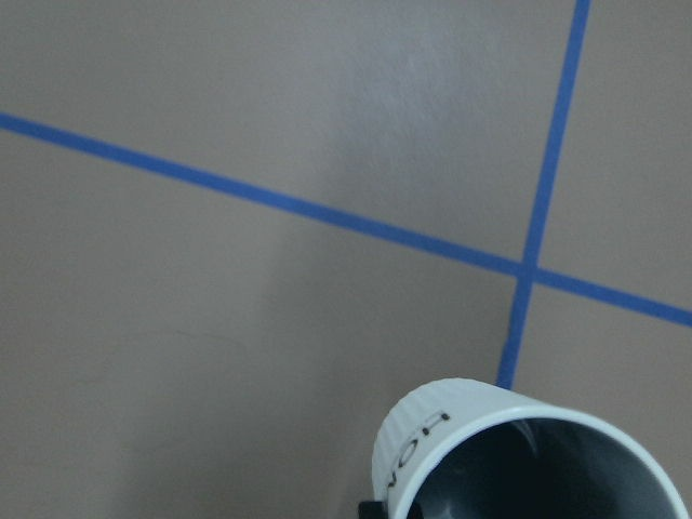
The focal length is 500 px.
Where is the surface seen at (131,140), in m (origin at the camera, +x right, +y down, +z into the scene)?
(-0.134, -0.073, 0.310)

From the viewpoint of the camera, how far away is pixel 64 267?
0.294 meters

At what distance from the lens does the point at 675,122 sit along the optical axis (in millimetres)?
331

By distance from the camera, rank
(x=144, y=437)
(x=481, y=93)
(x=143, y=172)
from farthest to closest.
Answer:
(x=481, y=93) → (x=143, y=172) → (x=144, y=437)

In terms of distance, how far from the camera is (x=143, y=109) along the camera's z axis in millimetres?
313

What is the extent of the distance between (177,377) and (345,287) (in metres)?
0.110

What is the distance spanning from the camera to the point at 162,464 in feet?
0.914

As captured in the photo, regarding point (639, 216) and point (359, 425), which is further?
point (639, 216)

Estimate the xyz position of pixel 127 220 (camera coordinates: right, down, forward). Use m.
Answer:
(-0.133, -0.023, 0.301)

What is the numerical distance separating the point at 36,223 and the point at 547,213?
1.025 ft

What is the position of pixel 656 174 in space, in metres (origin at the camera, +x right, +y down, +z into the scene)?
(0.201, -0.054, 0.324)

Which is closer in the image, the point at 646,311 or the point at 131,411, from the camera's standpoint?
the point at 131,411

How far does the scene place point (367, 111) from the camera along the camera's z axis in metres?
0.321

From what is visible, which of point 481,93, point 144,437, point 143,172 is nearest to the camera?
point 144,437

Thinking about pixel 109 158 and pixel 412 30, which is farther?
pixel 412 30

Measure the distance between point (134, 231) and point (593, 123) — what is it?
0.299 metres

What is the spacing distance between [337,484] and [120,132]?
0.248 m

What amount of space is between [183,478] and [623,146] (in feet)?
1.108

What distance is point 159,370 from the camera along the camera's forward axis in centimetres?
28.7

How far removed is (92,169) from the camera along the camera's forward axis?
30.5cm

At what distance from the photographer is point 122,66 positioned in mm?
318

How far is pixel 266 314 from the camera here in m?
0.296

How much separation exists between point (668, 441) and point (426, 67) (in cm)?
27.4
